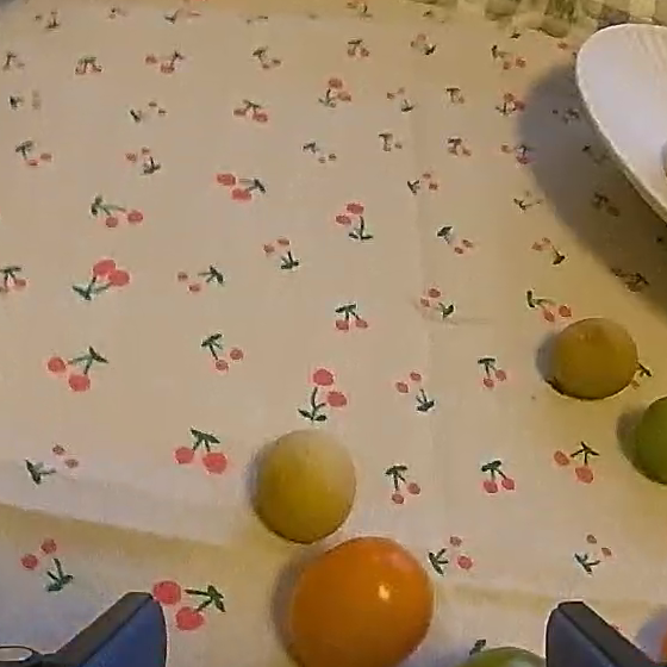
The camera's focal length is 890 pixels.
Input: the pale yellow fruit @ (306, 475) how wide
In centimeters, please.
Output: About 2.5 centimeters
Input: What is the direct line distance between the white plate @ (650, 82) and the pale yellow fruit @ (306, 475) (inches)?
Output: About 11.0 inches
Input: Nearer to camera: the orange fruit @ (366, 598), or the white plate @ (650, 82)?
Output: The orange fruit
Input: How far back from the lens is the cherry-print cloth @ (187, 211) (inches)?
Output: About 11.4 inches
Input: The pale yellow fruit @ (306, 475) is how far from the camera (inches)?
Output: About 8.6 inches
